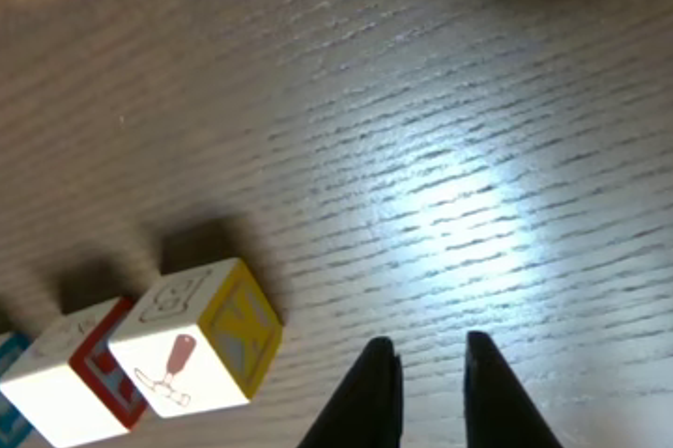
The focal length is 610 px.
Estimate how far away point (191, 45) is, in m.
0.150
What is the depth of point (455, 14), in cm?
13.6
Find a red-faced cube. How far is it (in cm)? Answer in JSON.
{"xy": [70, 387], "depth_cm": 17.0}
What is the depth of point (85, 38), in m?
0.153
